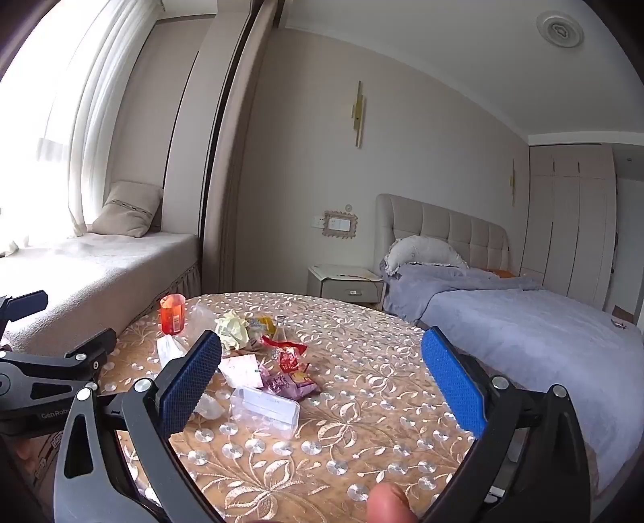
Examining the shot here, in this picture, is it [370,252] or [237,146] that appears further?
[370,252]

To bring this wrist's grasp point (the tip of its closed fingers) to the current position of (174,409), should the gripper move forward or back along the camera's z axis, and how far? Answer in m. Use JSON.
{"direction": "back", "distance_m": 0.066}

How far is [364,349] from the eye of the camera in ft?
1.71

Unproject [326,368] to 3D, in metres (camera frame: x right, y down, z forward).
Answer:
(0.008, 0.193, 0.432)

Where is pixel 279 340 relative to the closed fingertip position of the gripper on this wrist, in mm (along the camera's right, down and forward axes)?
(-93, 128, 385)

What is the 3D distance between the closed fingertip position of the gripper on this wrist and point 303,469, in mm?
213

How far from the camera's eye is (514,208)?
2.45m

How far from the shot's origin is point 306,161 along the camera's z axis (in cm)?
170.9

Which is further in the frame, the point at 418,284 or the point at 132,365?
the point at 418,284

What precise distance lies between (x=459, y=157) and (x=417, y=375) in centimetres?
241.3

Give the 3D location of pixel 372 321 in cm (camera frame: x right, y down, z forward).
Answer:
(14.6, 16.4, 69.1)

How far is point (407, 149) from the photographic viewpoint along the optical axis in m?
1.90

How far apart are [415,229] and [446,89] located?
1659 millimetres

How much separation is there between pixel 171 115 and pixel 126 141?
33.1 cm

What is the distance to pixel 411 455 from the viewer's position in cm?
23.0

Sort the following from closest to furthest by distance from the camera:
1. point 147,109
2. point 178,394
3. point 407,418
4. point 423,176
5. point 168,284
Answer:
point 178,394
point 407,418
point 168,284
point 147,109
point 423,176

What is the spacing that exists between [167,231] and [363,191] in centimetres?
143.2

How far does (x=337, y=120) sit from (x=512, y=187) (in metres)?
2.43

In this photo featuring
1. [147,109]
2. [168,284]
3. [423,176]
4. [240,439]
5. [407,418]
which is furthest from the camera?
[423,176]

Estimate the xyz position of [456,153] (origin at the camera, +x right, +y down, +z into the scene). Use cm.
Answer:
(135.6, -111.5, 204.3)

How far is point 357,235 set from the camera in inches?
76.24

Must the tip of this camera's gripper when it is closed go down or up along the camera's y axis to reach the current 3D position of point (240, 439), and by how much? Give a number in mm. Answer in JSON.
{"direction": "down", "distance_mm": 181}

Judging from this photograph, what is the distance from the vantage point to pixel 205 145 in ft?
3.77

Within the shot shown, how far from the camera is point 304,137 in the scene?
166.4 centimetres

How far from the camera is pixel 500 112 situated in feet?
6.86

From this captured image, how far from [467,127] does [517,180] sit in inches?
46.00

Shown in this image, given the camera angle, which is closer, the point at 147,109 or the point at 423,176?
the point at 147,109
